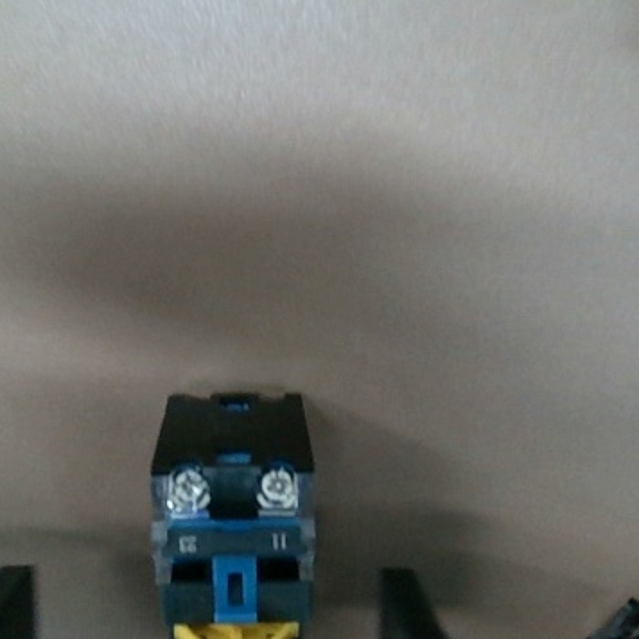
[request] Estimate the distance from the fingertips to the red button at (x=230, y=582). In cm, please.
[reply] 3.1 centimeters
